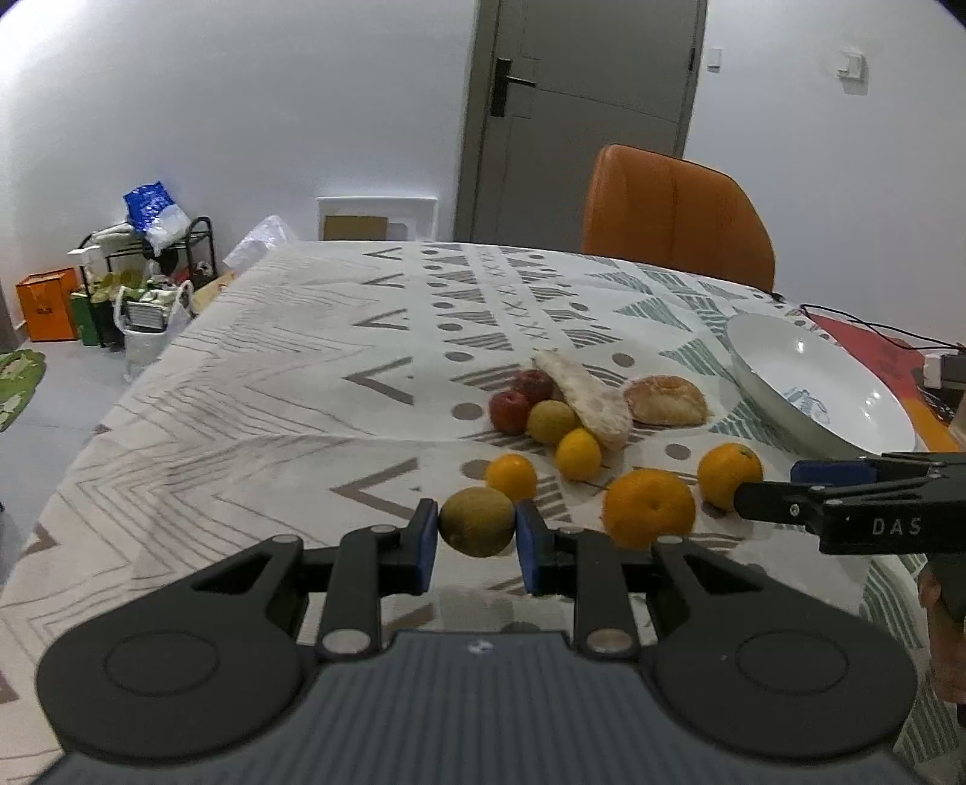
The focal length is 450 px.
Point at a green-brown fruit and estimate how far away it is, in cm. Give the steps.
Location: (474, 516)
Endpoints: (476, 487), (476, 557)
Size in pixels = 557 - 487 = 70 px
Real size: about 2.3 cm
Distance from the camera = focal length * real size / size in pixels = 450 * 2.3 / 70 = 14.8 cm
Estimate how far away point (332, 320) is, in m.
0.339
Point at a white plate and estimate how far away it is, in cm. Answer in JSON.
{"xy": [806, 383], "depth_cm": 34.6}
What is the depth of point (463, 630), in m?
0.157
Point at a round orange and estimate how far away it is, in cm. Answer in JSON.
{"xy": [649, 502], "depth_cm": 18.0}
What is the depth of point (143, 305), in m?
1.237
